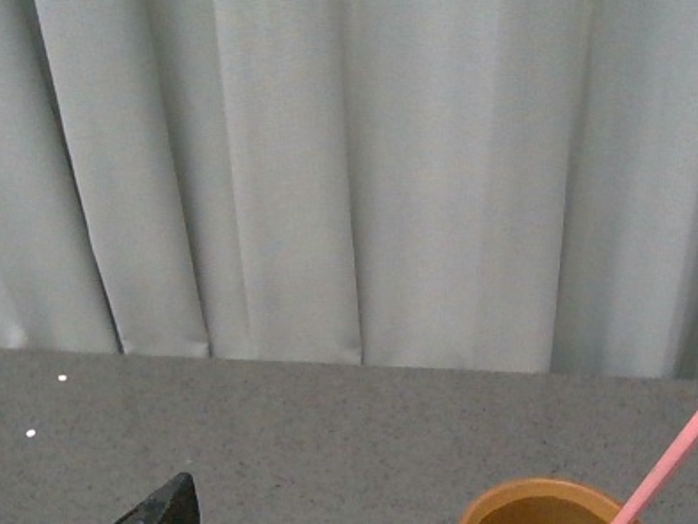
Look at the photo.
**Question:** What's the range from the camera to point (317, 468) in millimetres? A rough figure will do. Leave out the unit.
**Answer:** 511

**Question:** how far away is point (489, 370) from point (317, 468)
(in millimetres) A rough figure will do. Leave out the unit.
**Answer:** 188

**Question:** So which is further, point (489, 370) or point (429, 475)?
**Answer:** point (489, 370)

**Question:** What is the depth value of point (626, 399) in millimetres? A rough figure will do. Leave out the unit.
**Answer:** 567

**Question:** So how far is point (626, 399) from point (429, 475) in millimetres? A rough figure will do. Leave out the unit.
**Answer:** 192

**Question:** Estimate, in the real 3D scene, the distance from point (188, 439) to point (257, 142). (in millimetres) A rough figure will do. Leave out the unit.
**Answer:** 234

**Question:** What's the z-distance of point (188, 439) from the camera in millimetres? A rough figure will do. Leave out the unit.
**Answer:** 550

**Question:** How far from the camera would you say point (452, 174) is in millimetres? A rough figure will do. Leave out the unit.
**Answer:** 551

